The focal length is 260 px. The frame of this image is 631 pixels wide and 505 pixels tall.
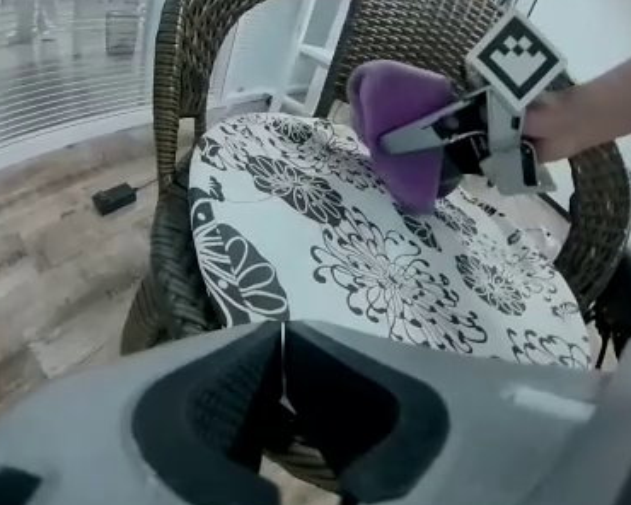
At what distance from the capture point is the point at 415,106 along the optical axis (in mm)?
231

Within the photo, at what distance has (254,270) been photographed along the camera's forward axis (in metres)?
0.119

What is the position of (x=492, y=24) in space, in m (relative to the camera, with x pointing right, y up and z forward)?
(0.295, 0.334, 0.269)

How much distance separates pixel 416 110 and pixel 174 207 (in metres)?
0.244

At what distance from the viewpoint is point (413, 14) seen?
273 millimetres

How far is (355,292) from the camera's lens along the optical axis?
15.2cm

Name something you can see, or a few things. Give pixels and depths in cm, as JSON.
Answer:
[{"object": "cloth", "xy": [393, 94], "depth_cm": 22.9}, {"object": "seat cushion", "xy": [384, 261], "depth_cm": 19.0}]

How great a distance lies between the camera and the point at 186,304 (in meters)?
0.111

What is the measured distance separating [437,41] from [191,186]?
41.6 centimetres

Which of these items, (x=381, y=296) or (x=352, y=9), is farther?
(x=352, y=9)

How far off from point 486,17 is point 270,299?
50.3cm

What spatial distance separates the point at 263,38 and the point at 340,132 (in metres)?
1.072

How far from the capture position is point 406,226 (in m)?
0.246

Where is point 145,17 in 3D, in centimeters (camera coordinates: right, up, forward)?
(-55.9, 76.2, 51.7)

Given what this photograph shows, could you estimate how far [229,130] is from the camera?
19.6 centimetres

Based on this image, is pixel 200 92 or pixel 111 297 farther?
pixel 111 297

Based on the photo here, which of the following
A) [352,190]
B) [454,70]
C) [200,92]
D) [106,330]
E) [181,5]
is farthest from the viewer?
[106,330]

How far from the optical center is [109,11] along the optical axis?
409 millimetres
